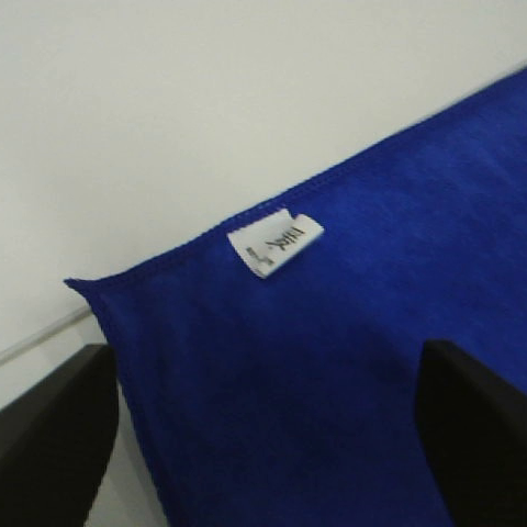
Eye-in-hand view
Query: What is the current distance between the fingertips and the cloth at pixel (412, 286), in cm? Reply in plain English.
Result: The fingertips are 9.4 centimeters from the cloth at pixel (412, 286).
